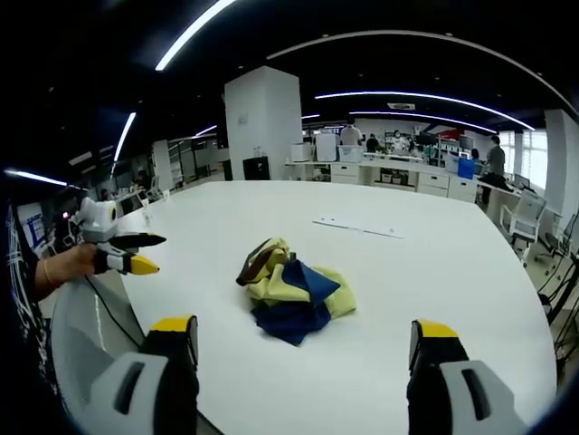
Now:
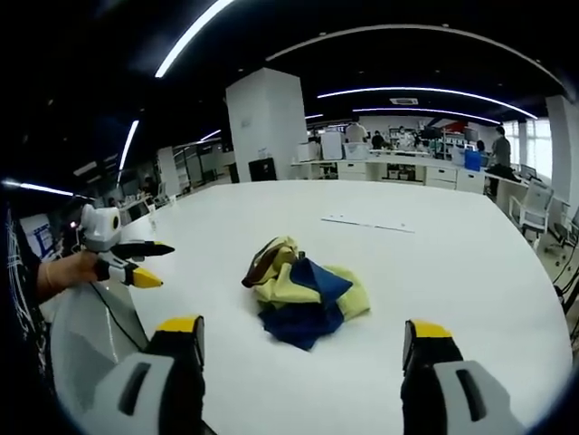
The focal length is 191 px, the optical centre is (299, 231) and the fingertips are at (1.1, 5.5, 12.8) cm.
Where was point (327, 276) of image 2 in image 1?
[317, 277]
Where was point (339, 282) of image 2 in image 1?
[327, 283]
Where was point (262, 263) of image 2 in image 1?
[256, 263]
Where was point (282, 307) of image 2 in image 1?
[274, 305]
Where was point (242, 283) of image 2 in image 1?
[237, 281]
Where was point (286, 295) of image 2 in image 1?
[278, 294]
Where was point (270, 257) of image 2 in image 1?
[263, 258]
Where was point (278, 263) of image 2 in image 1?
[271, 263]
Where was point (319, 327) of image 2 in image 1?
[308, 324]
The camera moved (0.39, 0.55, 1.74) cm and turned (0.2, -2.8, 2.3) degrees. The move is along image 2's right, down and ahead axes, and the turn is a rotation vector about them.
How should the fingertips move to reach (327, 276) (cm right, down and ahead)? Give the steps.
Match in image 1: (317, 277)
Lens distortion: small
With the camera's turn undone = (317, 277) rotated by (-0.2, 2.8, -2.3) degrees = (328, 277)
Disparity in x = 328 - 327 = 1 px, too small to triangulate
Estimated depth ≈ 25.5 cm
Right of the camera ≈ 3.9 cm
Down from the camera ≈ 6.1 cm
Offset = (right, down, depth) - fingertips = (3.9, 6.1, 25.5) - (1.1, 5.5, 12.8) = (2.8, 0.6, 12.7) cm
Would closing now pinch that exact spot? no
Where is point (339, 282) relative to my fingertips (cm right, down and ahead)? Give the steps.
Match in image 1: (327, 283)
Lens distortion: small
With the camera's turn undone = (327, 283) rotated by (-0.2, 2.8, -2.3) degrees = (339, 283)
Disparity in y = 283 - 282 = 1 px, too small to triangulate
Estimated depth ≈ 24.7 cm
Right of the camera ≈ 5.4 cm
Down from the camera ≈ 6.8 cm
Offset = (right, down, depth) - fingertips = (5.4, 6.8, 24.7) - (1.1, 5.5, 12.8) = (4.3, 1.3, 11.9) cm
Would closing now pinch that exact spot? no
